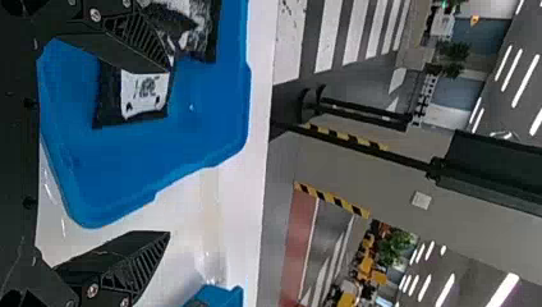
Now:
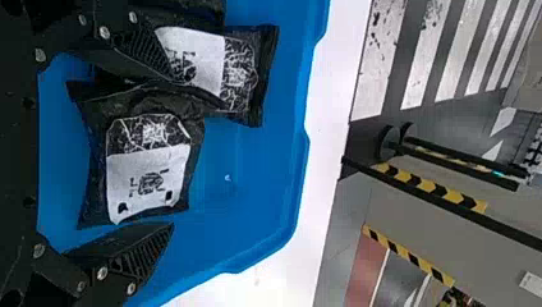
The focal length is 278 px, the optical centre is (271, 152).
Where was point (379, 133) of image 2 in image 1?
[298, 96]
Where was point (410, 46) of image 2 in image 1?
[318, 13]
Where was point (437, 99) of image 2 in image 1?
[344, 62]
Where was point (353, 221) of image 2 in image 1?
[285, 179]
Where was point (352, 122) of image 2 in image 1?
[274, 86]
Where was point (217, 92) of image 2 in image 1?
[186, 34]
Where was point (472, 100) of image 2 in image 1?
[372, 62]
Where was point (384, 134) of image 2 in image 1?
[303, 97]
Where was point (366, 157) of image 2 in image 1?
[289, 119]
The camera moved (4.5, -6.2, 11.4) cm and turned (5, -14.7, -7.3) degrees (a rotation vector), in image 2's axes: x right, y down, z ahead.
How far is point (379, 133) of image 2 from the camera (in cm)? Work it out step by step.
Match in image 1: (298, 96)
Lens distortion: small
With the camera's turn undone = (298, 96) rotated by (-5, 14.7, 7.3) degrees = (378, 127)
Parallax in y = 127 - 133 = -6 px, too small to triangulate
Depth ≈ 220.2 cm
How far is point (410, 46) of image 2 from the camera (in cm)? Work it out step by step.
Match in image 1: (318, 13)
Lens distortion: small
With the camera's turn undone = (318, 13) rotated by (-5, 14.7, 7.3) degrees = (410, 44)
Parallax in y = 44 - 46 = -2 px, too small to triangulate
Depth ≈ 204.5 cm
